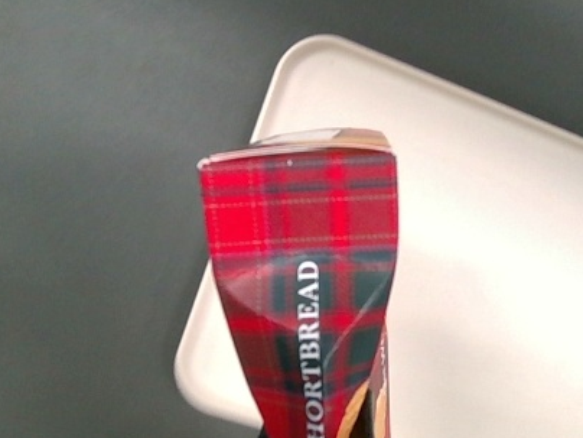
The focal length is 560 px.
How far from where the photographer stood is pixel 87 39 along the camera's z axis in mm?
379

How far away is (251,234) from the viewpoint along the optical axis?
12.4 cm

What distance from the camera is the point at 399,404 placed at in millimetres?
396

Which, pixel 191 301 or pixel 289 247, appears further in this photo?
pixel 191 301

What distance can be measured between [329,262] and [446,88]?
0.950 feet

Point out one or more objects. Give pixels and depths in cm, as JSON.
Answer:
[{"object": "tray", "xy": [543, 268], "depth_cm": 39.4}, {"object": "tartan box", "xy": [306, 268], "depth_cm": 12.4}]

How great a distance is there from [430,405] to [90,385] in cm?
23.8

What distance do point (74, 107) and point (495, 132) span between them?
285 millimetres

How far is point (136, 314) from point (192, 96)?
151mm

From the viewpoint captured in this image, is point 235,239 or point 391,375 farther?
point 391,375

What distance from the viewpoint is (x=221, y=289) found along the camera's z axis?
0.128 m

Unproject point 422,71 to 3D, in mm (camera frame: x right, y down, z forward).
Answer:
(89, -100, 376)

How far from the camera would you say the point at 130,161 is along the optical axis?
0.385 m

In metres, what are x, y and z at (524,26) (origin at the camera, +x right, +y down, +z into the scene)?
(0.165, -0.137, 0.383)

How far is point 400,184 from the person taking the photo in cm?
38.8

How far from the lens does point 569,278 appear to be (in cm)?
39.5

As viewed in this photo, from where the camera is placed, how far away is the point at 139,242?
1.277ft
